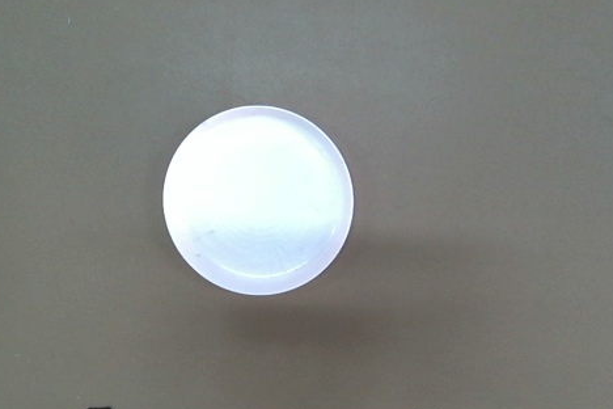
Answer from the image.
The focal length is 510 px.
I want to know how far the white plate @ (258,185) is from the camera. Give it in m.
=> 0.503
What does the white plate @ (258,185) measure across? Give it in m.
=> 0.185
